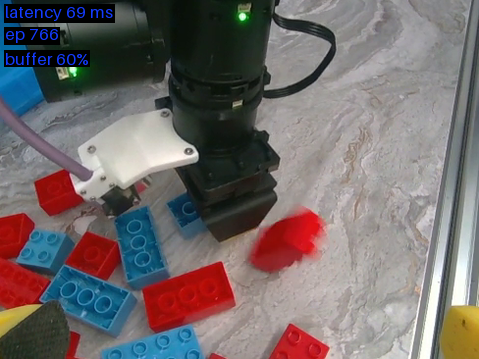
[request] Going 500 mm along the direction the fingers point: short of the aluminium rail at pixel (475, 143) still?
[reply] no
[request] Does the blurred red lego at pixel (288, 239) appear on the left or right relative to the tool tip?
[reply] right
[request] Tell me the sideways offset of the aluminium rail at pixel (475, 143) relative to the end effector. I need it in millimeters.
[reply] right: 227 mm
